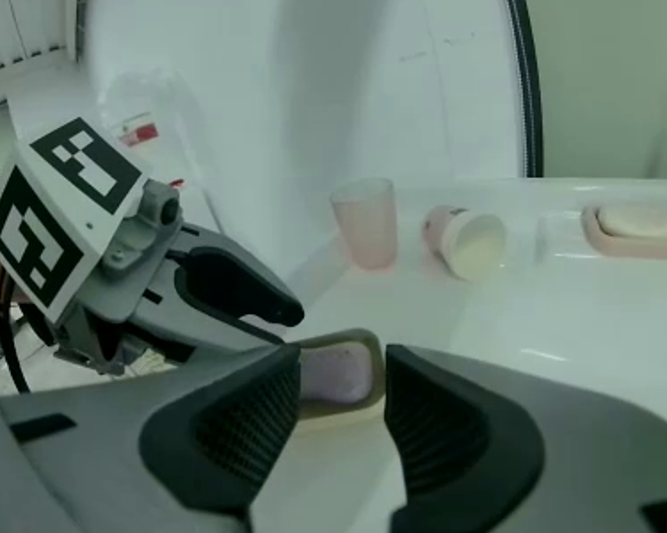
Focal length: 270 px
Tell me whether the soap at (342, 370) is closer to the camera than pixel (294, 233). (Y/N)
Y
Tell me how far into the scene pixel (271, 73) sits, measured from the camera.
approx. 0.470 metres
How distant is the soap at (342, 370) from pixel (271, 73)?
approx. 0.573 metres
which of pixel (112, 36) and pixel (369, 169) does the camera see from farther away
pixel (112, 36)
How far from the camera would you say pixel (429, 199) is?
approx. 0.381 metres
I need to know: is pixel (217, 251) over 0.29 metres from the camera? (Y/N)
N
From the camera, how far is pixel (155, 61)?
approx. 0.772 metres
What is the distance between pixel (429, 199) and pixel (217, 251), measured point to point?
approx. 0.312 metres
